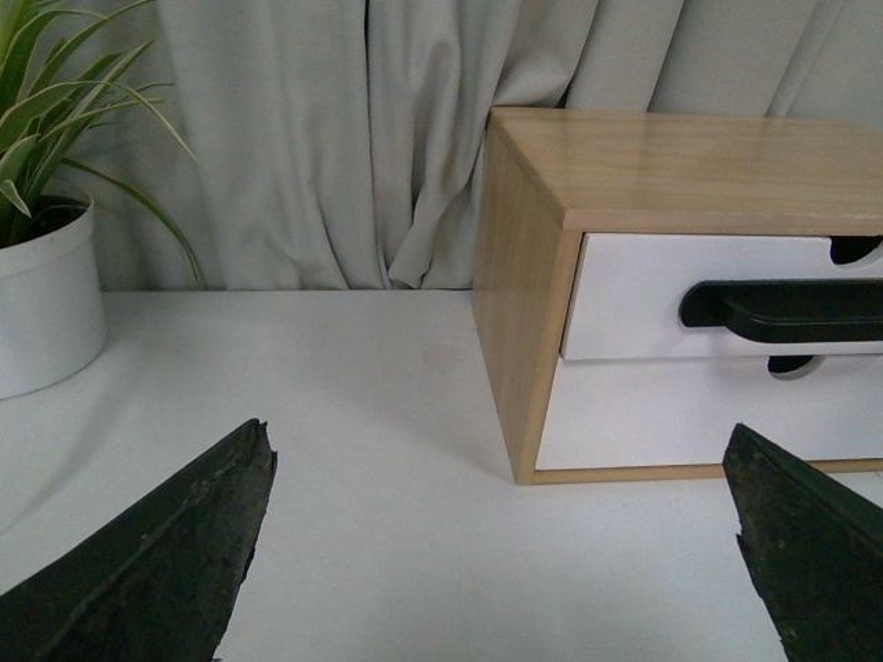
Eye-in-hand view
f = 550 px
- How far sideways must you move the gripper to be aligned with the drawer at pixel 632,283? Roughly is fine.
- Right 94 mm
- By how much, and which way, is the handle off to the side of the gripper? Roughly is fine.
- Right 164 mm
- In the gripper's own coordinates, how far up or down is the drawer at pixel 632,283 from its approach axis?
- Down 57 mm
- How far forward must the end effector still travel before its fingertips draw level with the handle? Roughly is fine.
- 183 mm
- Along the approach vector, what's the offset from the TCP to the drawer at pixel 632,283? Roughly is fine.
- 196 mm
